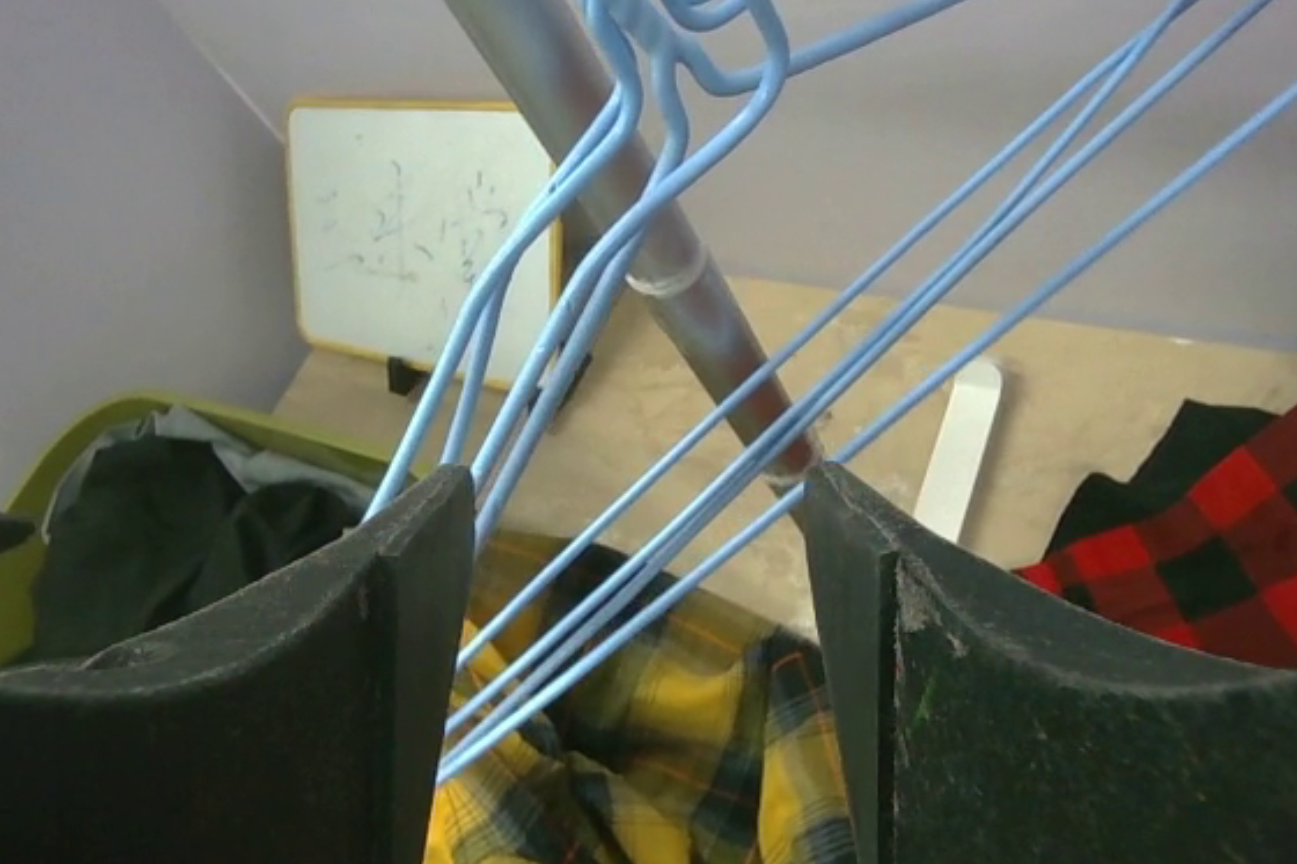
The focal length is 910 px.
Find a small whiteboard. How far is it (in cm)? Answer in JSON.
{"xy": [411, 191], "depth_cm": 71.3}
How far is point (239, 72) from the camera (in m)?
0.76
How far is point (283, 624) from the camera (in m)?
0.08
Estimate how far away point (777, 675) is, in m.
0.50
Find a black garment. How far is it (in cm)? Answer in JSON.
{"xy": [1203, 434], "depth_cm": 51.7}
